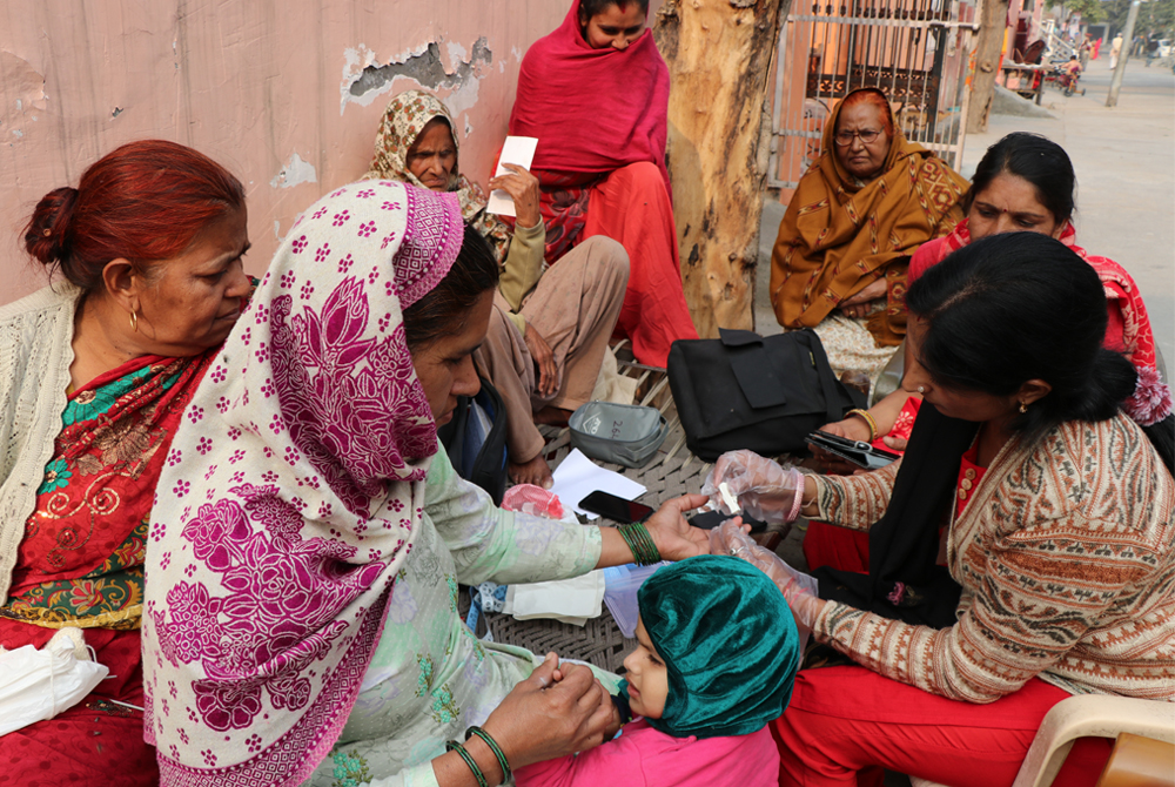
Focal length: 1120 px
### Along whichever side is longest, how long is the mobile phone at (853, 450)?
~0.16 m

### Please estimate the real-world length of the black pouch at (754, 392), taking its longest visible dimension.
~0.37 m

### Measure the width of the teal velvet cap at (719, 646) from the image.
~0.21 m

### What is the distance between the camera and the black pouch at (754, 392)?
~2.17 m

